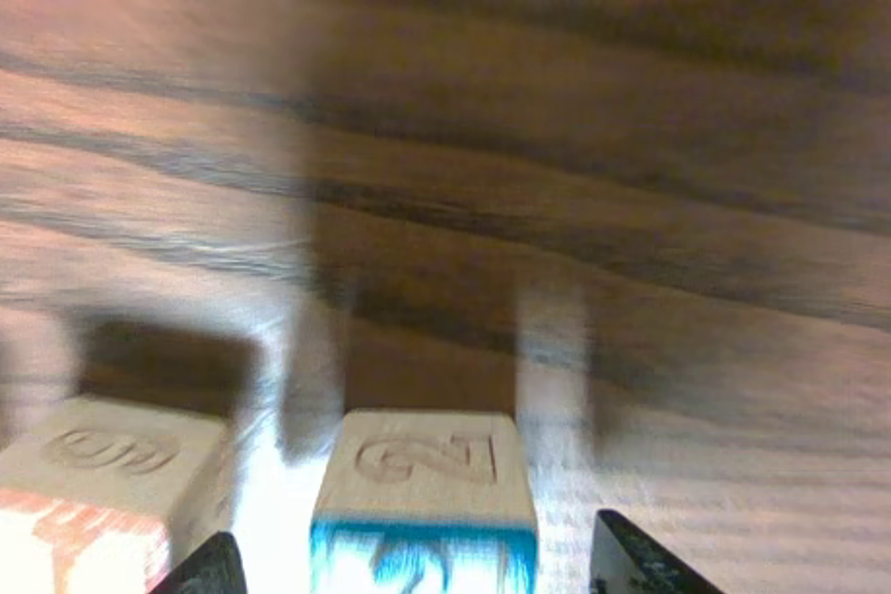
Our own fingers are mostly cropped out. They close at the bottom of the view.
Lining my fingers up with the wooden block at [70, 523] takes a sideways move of 4.3 cm left.
